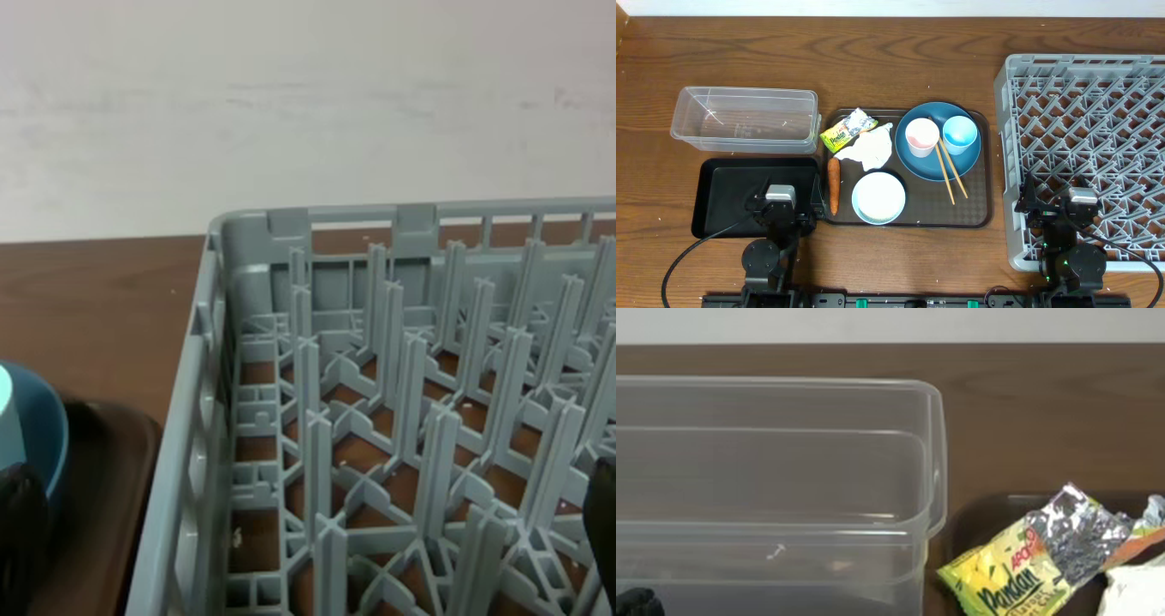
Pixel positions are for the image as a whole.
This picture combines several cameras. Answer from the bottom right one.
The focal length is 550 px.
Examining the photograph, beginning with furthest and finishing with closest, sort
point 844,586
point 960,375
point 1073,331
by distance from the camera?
point 1073,331 > point 960,375 > point 844,586

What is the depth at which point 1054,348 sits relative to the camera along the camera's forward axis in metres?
0.59

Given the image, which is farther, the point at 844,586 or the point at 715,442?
the point at 715,442

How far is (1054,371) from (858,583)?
0.39 m

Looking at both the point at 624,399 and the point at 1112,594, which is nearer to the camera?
the point at 1112,594

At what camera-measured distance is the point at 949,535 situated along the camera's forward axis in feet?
1.12

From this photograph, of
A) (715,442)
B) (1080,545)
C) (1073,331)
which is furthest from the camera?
(1073,331)

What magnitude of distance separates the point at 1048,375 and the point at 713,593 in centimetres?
39.7

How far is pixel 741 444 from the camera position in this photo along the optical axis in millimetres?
342

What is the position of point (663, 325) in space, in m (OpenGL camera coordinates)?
(-0.249, 0.151, -0.601)

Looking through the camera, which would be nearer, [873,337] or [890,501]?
[890,501]

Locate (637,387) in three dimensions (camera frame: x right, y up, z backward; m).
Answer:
(-0.149, 0.044, -0.324)

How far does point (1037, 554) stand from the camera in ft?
1.02

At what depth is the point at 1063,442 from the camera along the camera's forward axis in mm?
440

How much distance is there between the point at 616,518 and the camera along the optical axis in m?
0.37

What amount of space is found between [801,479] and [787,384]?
0.223 feet

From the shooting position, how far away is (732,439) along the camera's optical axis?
1.114 ft

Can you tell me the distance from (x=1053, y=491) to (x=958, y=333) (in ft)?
0.90

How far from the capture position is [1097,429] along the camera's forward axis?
455 mm

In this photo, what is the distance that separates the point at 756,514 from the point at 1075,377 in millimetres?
343

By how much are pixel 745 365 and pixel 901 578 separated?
0.40 metres

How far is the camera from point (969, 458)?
0.42 meters

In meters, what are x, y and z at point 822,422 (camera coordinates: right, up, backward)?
(-0.040, 0.024, -0.330)
